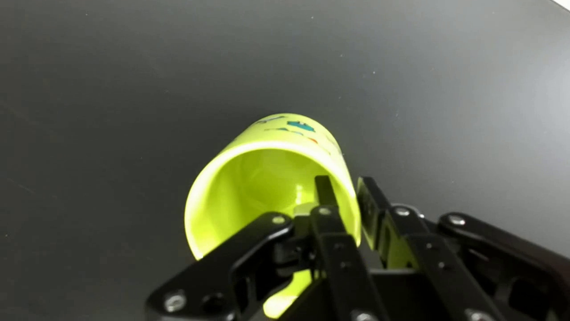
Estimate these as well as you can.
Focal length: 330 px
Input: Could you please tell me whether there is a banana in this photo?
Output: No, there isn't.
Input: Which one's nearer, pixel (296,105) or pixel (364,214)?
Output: pixel (364,214)
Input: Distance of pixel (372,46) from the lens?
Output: 22.0 cm
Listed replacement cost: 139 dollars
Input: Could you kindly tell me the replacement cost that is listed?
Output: 139 dollars
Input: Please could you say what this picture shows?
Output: The picture shows a black gripper with its fingers on either side of the wall of a yellow-green cup on a dark surface.
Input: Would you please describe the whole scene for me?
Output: A bright yellow-green cup lies on a plain dark grey surface, with its open end facing the camera and some small coloured markings on its outside. A black gripper with visible metal screws reaches in from the lower right, with one finger inside the cup's opening and another beside its outer wall.
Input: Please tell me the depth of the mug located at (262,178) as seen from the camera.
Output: 24.6 cm
